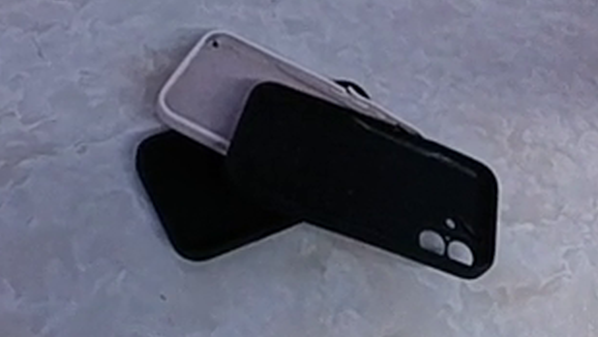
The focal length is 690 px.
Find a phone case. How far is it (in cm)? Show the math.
Pixel: (341, 171)
Opposite edges: (237, 133), (496, 225)
Apparent size = √((496 − 237)² + (225 − 133)²) = 275 px
True size ≈ 15.3 cm
Depth = focal length × true size / apparent size = 690 × 15.3 / 275 = 38.4 cm
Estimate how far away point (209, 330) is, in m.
0.321
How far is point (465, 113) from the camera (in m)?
0.463
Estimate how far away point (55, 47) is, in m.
0.393
